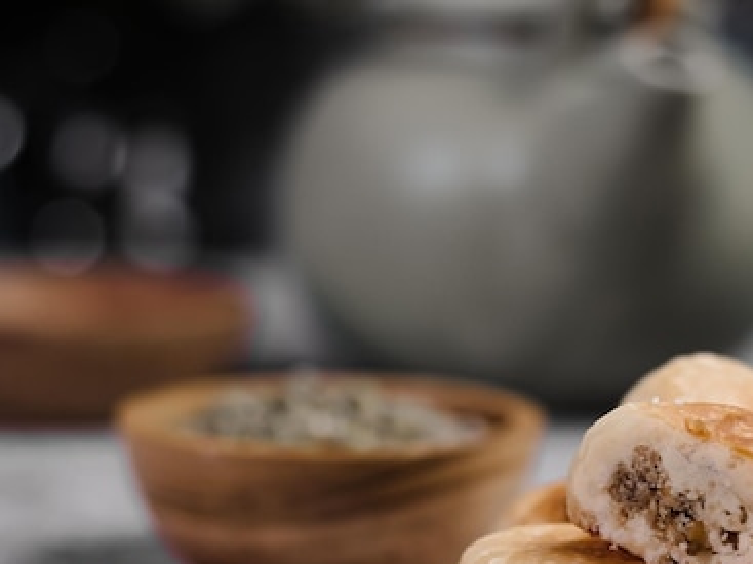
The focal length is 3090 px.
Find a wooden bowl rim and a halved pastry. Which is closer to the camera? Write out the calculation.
Wooden bowl rim: at (442, 390), depth ≈ 67.2 cm
Halved pastry: at (706, 497), depth ≈ 49.6 cm
Comparison: 49.6 < 67.2
Closer: halved pastry
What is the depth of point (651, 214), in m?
0.78
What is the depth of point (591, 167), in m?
0.77
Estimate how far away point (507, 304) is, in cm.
79.0
